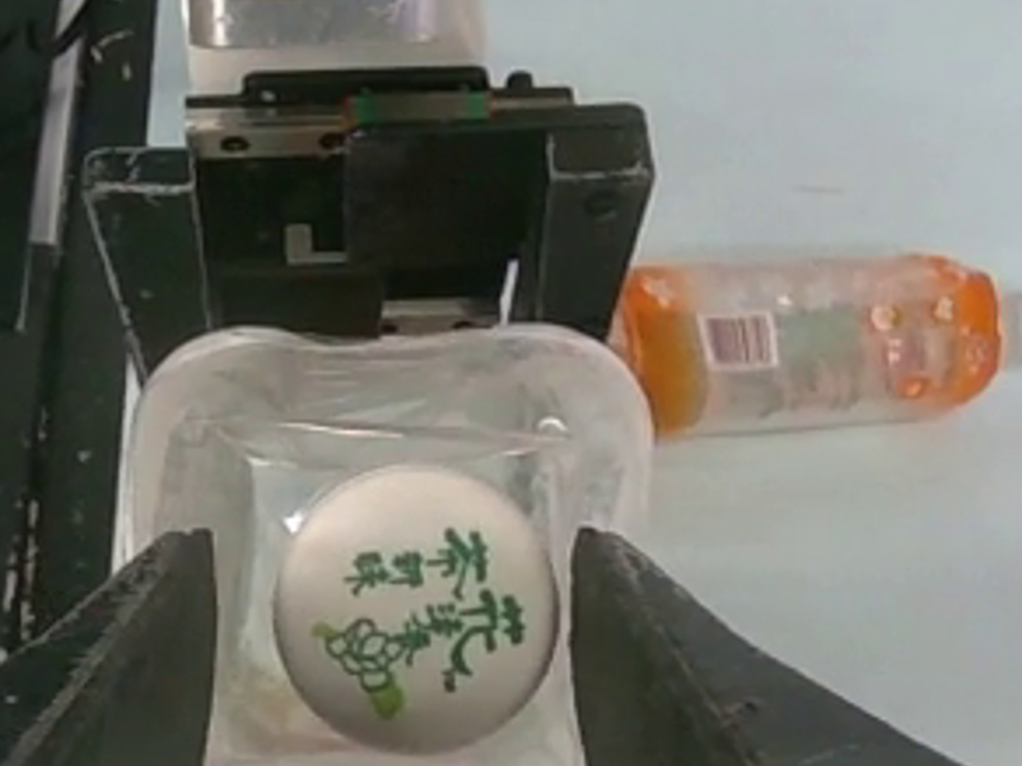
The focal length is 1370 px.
If a scanner moves across this frame left to right, which of the orange bottle located at (799, 341) or the white cap located at (421, 578) gets scanned earlier?

the white cap

Does the white cap located at (421, 578) miss out on being the less distant of it and the orange bottle located at (799, 341) from the lens?

no

After spinning the image a full circle, would the orange bottle located at (799, 341) lie left or right of centre?

right

If the white cap located at (421, 578) is ranked as less distant from the camera than the orange bottle located at (799, 341), is that ranking correct or wrong?

correct

